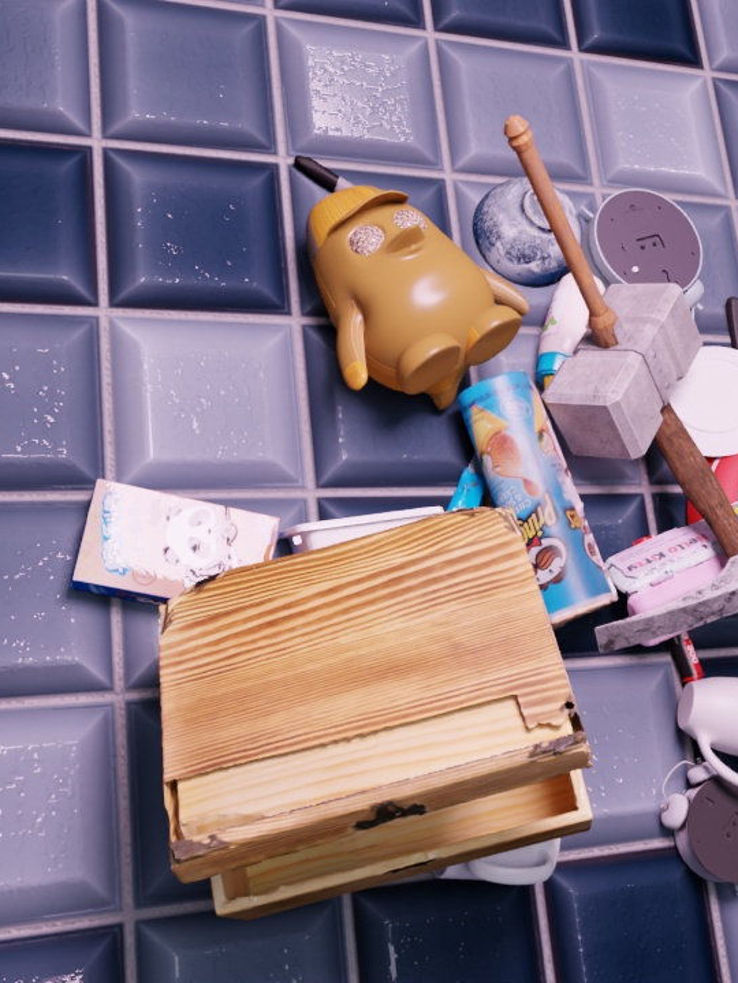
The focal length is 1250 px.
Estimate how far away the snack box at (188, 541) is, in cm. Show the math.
Edge pixels: (86, 517), (273, 557)
Real size across the view ≈ 15.6 cm
Size in the image = √((273 − 86)² + (557 − 517)²) = 191 px
Distance = focal length × real size / size in the image = 1250 × 15.6 / 191 = 102.1 cm
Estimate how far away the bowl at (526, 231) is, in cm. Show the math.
Edge pixels: (495, 185), (542, 286)
Real size across the view ≈ 11.0 cm
Size in the image = √((542 − 495)² + (286 − 185)²) = 111 px
Distance = focal length × real size / size in the image = 1250 × 11.0 / 111 = 123.9 cm
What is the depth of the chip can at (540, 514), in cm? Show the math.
Edge pixels: (488, 377), (579, 616)
Real size across the view ≈ 23.2 cm
Size in the image = √((579 − 488)² + (616 − 377)²) = 256 px
Distance = focal length × real size / size in the image = 1250 × 23.2 / 256 = 113.3 cm
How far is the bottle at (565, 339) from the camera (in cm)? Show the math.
Edge pixels: (574, 279), (540, 391)
Real size across the view ≈ 11.4 cm
Size in the image = √((574 − 540)² + (391 − 279)²) = 117 px
Distance = focal length × real size / size in the image = 1250 × 11.4 / 117 = 121.8 cm
